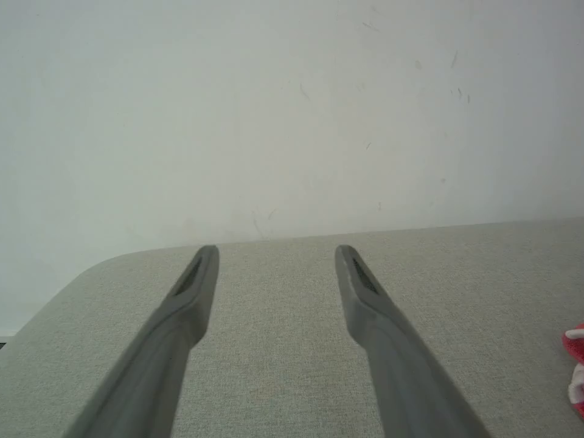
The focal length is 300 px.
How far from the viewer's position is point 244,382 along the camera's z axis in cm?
24.8

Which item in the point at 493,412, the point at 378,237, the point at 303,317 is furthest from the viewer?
the point at 378,237

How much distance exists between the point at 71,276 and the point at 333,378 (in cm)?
73.2

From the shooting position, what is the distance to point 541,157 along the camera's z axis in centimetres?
59.8

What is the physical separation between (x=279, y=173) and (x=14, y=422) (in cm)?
49.7

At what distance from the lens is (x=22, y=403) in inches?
10.11

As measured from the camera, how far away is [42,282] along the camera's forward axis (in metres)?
0.72

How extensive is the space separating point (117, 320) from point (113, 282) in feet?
0.36

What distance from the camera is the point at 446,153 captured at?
1.943 ft

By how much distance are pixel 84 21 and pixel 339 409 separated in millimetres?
672

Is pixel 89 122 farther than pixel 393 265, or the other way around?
pixel 89 122

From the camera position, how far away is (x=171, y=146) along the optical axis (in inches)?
22.90

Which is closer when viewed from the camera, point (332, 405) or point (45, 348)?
point (332, 405)

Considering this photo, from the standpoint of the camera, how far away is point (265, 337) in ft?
0.94

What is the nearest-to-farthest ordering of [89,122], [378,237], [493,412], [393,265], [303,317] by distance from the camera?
[493,412] < [303,317] < [393,265] < [378,237] < [89,122]

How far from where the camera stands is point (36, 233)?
658 millimetres

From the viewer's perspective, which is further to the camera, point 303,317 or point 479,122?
point 479,122

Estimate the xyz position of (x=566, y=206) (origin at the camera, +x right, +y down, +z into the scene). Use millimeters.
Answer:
(597, -27, 646)

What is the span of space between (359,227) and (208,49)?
1.483ft

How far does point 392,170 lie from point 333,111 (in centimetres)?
16.9

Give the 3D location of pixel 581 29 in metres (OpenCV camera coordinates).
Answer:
(0.508, -0.332, 0.497)

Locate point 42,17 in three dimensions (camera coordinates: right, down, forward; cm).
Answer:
(-42.9, -34.8, 48.4)

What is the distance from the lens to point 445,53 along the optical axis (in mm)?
516
